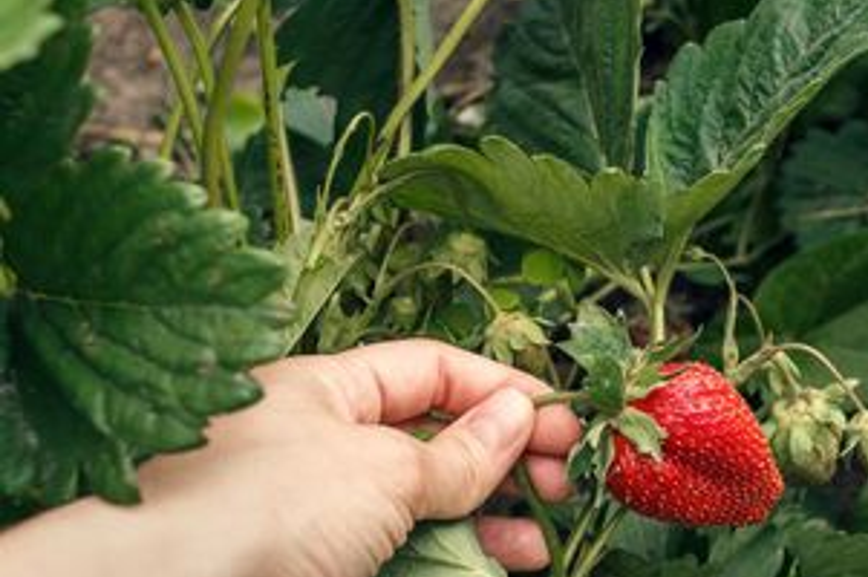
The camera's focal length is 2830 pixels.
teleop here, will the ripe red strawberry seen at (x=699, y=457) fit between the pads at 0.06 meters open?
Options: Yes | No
Yes
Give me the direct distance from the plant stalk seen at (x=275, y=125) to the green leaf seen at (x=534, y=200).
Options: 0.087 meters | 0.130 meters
0.087 meters
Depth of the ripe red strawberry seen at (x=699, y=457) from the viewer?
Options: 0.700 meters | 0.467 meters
0.700 meters
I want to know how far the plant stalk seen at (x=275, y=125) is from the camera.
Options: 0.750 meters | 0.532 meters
0.750 meters
